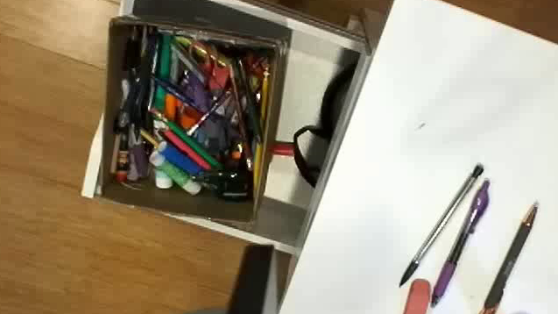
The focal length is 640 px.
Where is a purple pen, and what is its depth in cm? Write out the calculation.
Position in the image: (481, 200)
Edges: (434, 305), (489, 182)
Size in the image = √((489 − 434)² + (305 − 182)²) = 135 px
Actual size ≈ 13.8 cm
Distance = focal length × actual size ÷ size in the image = 640 × 13.8 ÷ 135 = 65.4 cm
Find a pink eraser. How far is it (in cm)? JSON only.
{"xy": [418, 299], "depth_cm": 64.7}
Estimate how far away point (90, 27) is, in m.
1.297
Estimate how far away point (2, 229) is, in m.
1.456
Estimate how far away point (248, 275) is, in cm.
14.0
